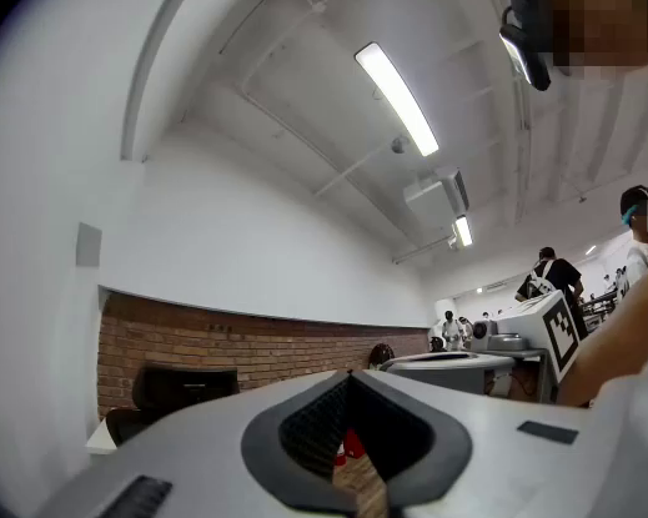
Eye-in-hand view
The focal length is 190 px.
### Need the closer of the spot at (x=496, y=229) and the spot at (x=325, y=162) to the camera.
It looks like the spot at (x=325, y=162) is nearer.

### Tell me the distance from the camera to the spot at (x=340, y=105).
Maybe 1.83 m.

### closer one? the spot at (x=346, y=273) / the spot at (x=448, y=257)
I'd say the spot at (x=346, y=273).

